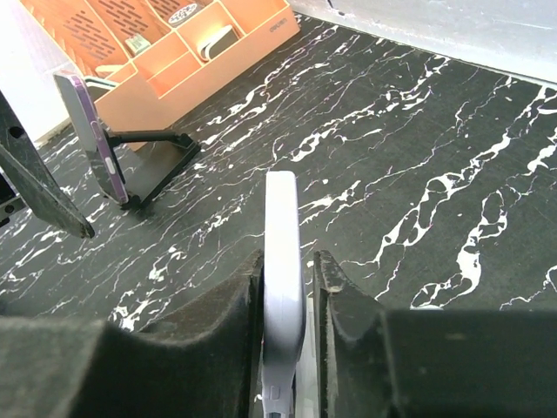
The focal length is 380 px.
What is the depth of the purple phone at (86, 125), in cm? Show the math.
True span ~ 15.0 cm
Edges: (65, 73), (119, 203)
Apparent span = sqrt((119 - 65)**2 + (203 - 73)**2) = 141 px
Depth = focal length * true span / apparent span = 380 * 15.0 / 141 = 40.4 cm
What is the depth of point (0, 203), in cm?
26.5
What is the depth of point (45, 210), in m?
0.250
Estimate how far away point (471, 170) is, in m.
0.307
